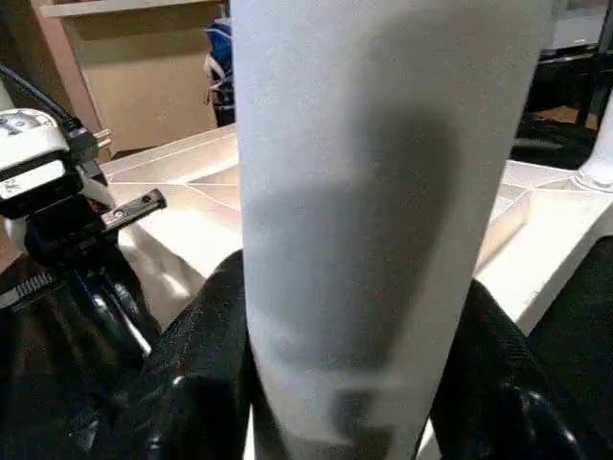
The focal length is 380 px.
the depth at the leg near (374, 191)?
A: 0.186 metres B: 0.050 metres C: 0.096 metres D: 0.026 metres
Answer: B
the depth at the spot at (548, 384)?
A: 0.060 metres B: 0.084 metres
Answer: A
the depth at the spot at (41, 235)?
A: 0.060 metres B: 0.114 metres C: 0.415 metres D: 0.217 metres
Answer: D
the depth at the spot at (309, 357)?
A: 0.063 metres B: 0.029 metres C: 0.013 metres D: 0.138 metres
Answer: A
